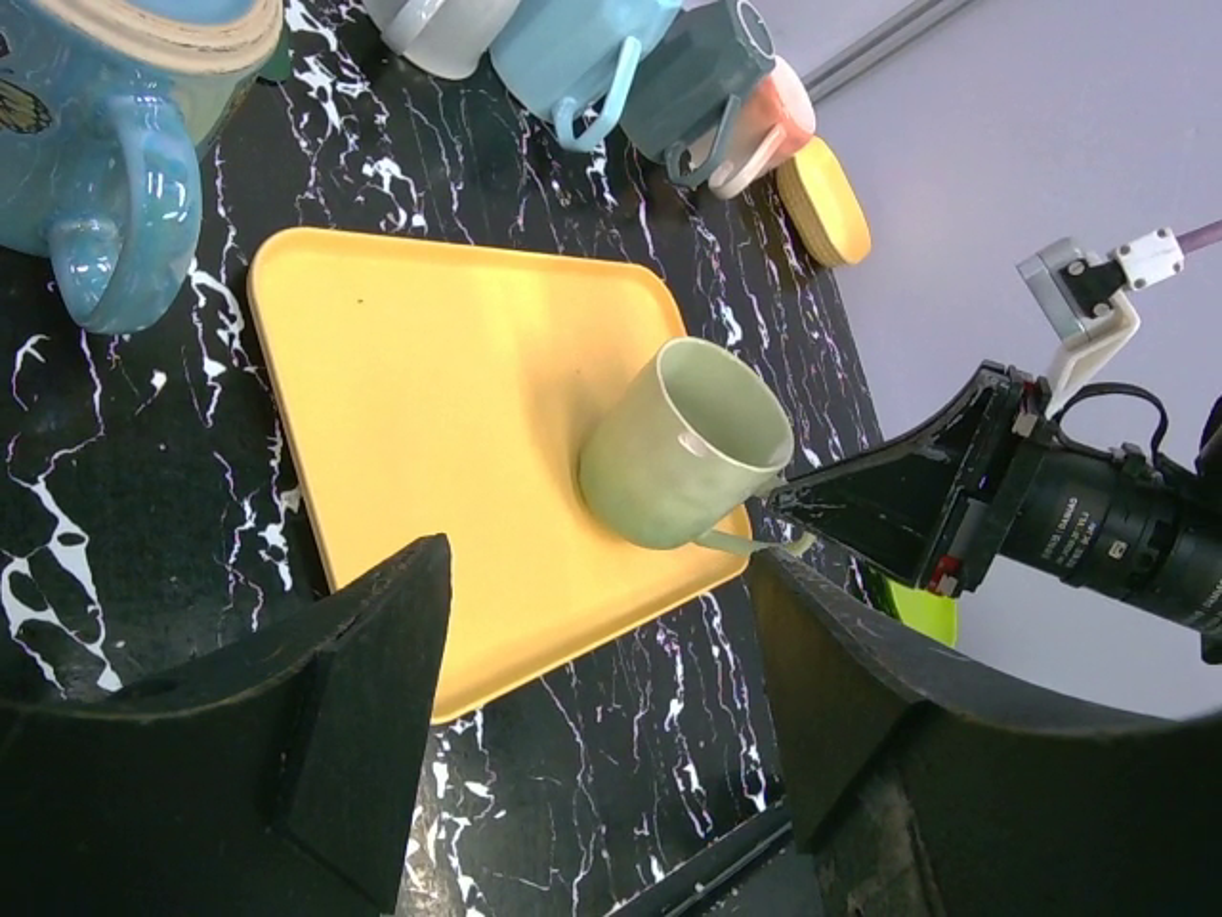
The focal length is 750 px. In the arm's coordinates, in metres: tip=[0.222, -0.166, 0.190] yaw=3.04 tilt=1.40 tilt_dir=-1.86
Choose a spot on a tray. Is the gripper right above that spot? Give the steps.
Tray: at (443, 373)
Going straight down, the gripper lands at: (237, 672)
Error right in the picture ≈ 0.066 m
Error up in the picture ≈ 0.155 m
Picture right, in the arm's axes = (cos(yaw), sin(yaw)) = (cos(3.04), sin(3.04)) = (-0.995, 0.101)
Picture up, in the arm's axes = (-sin(yaw), cos(yaw)) = (-0.101, -0.995)
Move = error right · picture right + error up · picture up = 0.066 · (-0.995, 0.101) + 0.155 · (-0.101, -0.995) = (-0.081, -0.148) m
Target = tip + move = (0.222, -0.166) + (-0.081, -0.148) = (0.141, -0.314) m
Length of the move = √((-0.081)² + (-0.148)²) = 0.169 m
Lined up (within 0.02 m)? 0.169 ≥ 0.02, so no
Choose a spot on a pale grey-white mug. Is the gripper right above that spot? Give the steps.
Pale grey-white mug: at (694, 444)
Going straight down, the gripper lands at: (237, 672)
Error right in the picture ≈ 0.152 m
Error up in the picture ≈ 0.117 m
Picture right, in the arm's axes = (cos(yaw), sin(yaw)) = (cos(3.04), sin(3.04)) = (-0.995, 0.101)
Picture up, in the arm's axes = (-sin(yaw), cos(yaw)) = (-0.101, -0.995)
Move = error right · picture right + error up · picture up = 0.152 · (-0.995, 0.101) + 0.117 · (-0.101, -0.995) = (-0.163, -0.101) m
Target = tip + move = (0.222, -0.166) + (-0.163, -0.101) = (0.059, -0.267) m
Length of the move = √((-0.163)² + (-0.101)²) = 0.192 m
Lined up (within 0.02 m)? 0.192 ≥ 0.02, so no
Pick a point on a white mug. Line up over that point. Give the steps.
White mug: at (443, 37)
Going straight down, the gripper lands at: (237, 672)
Error right in the picture ≈ 0.023 m
Error up in the picture ≈ 0.347 m
Picture right, in the arm's axes = (cos(yaw), sin(yaw)) = (cos(3.04), sin(3.04)) = (-0.995, 0.101)
Picture up, in the arm's axes = (-sin(yaw), cos(yaw)) = (-0.101, -0.995)
Move = error right · picture right + error up · picture up = 0.023 · (-0.995, 0.101) + 0.347 · (-0.101, -0.995) = (-0.058, -0.343) m
Target = tip + move = (0.222, -0.166) + (-0.058, -0.343) = (0.164, -0.509) m
Length of the move = √((-0.058)² + (-0.343)²) = 0.348 m
Lined up before the move (within 0.02 m)? 0.348 ≥ 0.02, so no
